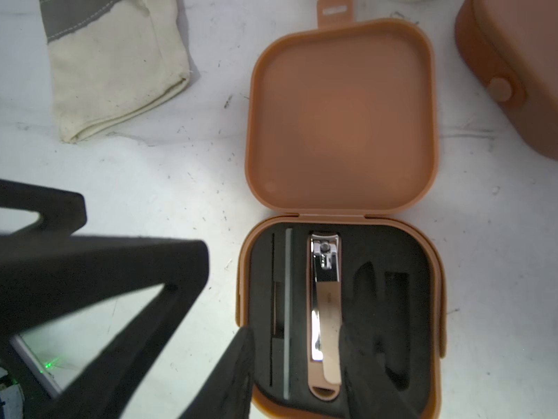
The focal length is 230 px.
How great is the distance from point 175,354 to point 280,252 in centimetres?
11.2

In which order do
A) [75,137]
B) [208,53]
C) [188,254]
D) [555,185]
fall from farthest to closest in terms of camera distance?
1. [75,137]
2. [208,53]
3. [555,185]
4. [188,254]

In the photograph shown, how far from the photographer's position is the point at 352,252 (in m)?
0.13

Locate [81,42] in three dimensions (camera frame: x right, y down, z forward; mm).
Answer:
(-165, -130, 205)

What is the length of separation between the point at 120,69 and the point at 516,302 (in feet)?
0.98

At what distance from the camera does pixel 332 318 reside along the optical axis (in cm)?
12.7

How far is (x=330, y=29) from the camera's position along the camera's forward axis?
0.455ft

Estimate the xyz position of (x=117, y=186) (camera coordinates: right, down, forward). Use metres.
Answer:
(-0.128, -0.017, 0.195)

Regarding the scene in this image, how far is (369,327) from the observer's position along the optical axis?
125 mm

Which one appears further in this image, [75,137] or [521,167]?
[75,137]

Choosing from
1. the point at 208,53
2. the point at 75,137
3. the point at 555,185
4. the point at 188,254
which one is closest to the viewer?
the point at 188,254

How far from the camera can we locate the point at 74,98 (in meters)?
0.20

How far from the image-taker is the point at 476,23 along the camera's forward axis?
105 mm

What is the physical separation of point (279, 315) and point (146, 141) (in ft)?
0.51

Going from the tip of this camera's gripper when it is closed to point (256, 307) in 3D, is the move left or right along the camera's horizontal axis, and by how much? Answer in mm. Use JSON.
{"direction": "left", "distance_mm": 20}

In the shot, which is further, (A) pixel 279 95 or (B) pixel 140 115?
(B) pixel 140 115

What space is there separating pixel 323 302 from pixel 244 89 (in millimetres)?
138

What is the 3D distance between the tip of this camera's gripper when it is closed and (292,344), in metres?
0.04

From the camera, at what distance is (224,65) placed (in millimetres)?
169

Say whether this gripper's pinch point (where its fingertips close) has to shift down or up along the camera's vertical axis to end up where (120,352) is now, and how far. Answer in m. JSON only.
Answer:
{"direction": "up", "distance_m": 0.017}

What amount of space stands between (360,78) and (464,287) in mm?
124

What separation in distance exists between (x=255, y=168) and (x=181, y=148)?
0.07 m

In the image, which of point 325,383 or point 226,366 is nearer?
point 226,366

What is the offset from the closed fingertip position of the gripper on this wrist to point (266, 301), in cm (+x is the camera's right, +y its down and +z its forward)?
(-1.4, 0.1, 4.5)

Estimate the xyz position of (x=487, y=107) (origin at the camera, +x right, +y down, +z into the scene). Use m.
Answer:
(0.114, -0.052, 0.119)

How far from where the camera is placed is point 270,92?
6.01 inches

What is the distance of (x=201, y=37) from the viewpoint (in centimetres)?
17.5
